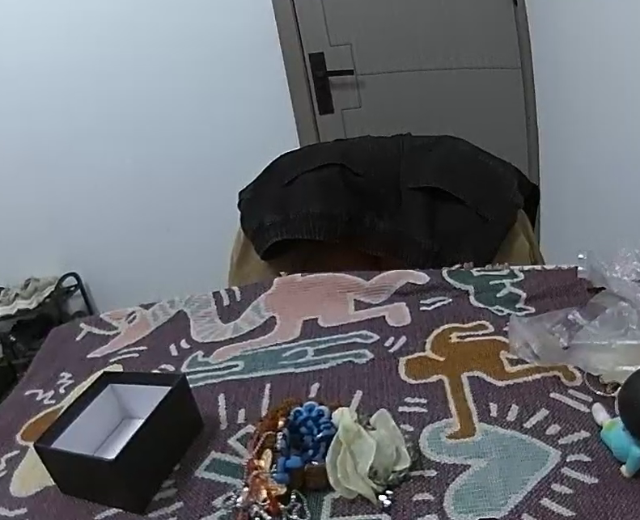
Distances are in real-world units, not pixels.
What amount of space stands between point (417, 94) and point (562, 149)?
543mm

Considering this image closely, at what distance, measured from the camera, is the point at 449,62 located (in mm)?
1697

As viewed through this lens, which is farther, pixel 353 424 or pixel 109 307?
pixel 109 307

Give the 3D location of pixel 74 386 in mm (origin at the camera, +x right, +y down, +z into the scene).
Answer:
(-306, 143, 552)

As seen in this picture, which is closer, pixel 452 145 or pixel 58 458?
pixel 58 458

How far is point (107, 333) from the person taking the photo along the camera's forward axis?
669 mm

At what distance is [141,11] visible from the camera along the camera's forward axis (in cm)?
164.2

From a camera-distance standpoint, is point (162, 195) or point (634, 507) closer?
point (634, 507)

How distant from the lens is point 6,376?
1.974 m

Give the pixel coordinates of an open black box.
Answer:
(121, 440)

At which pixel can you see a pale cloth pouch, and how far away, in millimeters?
(366,456), 333 millimeters

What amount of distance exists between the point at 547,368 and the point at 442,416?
0.415 feet

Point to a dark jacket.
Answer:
(387,197)

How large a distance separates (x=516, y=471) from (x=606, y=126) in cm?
123.9

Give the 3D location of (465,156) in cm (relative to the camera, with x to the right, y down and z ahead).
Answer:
(24.2, -18.5, 81.6)

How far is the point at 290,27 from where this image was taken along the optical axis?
5.463 feet

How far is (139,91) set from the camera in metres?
1.749

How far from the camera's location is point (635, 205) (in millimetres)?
1119

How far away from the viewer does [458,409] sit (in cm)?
40.7

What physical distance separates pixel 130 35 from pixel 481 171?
58.59 inches
